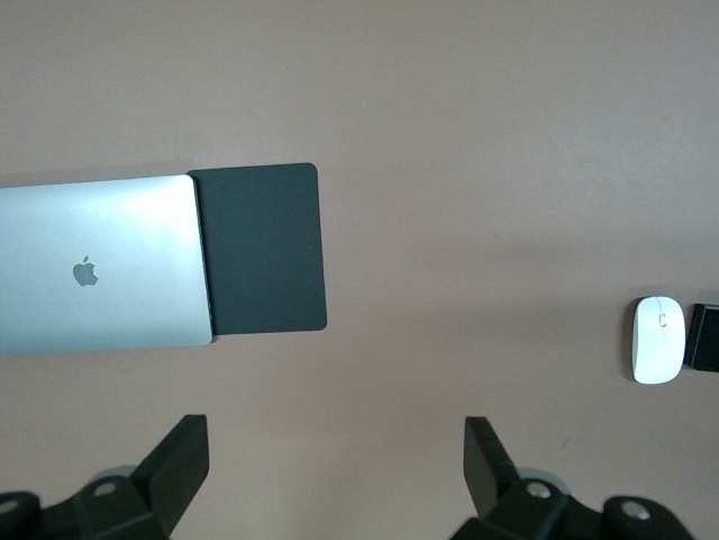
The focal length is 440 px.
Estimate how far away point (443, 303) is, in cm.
54.9
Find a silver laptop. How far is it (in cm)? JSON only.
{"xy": [103, 269], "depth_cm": 53.7}
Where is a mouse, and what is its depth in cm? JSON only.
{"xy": [660, 334], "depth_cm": 52.6}
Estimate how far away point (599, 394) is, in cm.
56.6
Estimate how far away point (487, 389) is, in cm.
56.6
